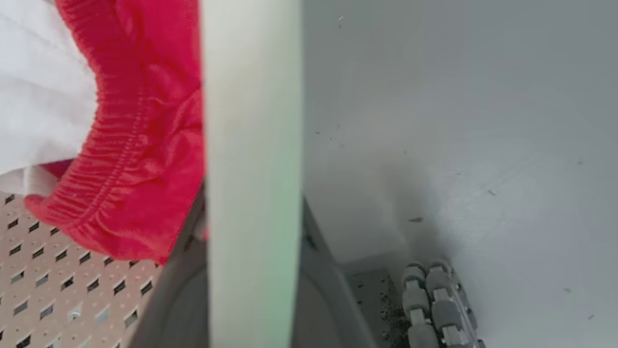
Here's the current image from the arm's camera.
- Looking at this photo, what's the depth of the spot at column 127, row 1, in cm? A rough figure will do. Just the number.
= 14
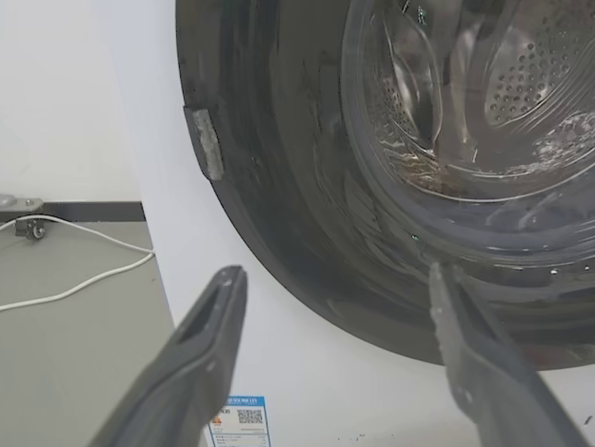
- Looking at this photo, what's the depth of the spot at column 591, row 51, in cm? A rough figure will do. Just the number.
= 34
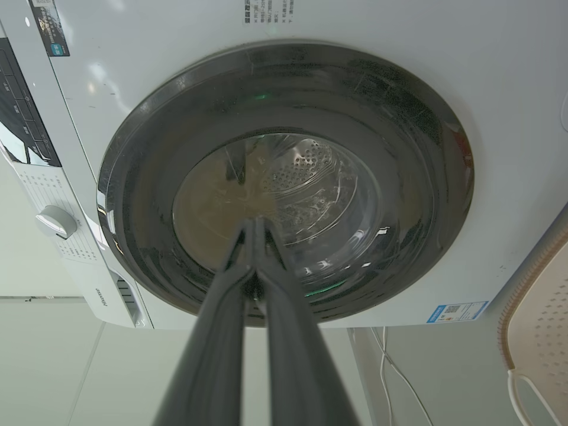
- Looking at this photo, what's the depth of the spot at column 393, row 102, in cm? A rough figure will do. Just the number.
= 30
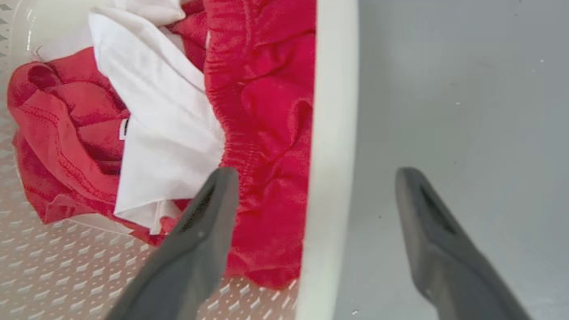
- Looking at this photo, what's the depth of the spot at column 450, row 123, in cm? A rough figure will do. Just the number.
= 26
